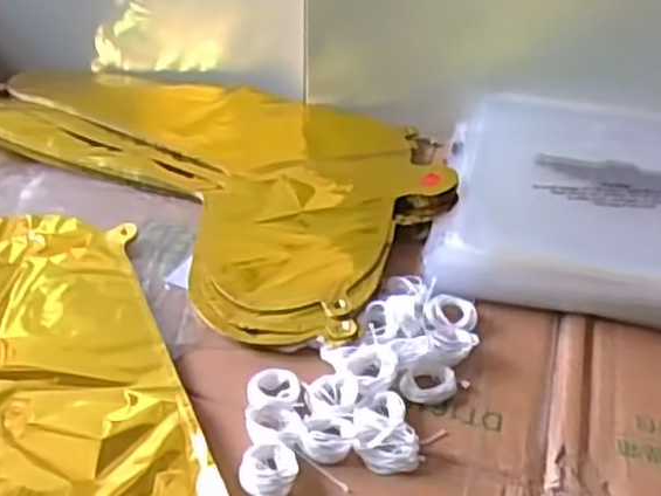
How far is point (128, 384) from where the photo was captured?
18.06 inches

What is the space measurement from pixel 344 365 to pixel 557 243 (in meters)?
0.159

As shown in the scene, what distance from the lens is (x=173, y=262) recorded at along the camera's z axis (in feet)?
1.805

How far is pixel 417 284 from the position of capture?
1.707ft

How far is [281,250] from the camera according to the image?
536 mm

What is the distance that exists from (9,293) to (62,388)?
0.312ft

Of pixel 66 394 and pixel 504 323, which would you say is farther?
pixel 504 323

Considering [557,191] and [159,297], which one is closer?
[159,297]

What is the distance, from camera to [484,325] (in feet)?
1.676

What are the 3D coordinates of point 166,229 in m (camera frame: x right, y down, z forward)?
(-0.114, -0.013, 0.579)

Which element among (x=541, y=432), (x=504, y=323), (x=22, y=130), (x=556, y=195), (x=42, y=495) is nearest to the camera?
(x=42, y=495)

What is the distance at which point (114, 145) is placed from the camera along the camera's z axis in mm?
660

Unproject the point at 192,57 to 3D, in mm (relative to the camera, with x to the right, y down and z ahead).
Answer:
(-131, -180, 790)

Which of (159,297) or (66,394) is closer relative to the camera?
(66,394)

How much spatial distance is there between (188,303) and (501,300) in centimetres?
19.4

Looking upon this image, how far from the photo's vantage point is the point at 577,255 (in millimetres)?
513

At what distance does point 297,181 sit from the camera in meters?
0.607

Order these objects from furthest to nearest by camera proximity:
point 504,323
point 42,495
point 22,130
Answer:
point 22,130 > point 504,323 > point 42,495

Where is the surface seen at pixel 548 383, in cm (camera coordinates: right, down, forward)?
(12.2, 7.6, 47.2)

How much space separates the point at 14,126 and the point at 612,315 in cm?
48.3

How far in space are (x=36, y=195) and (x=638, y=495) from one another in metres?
0.447

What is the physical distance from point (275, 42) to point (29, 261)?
326 mm

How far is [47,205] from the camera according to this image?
1.987 ft
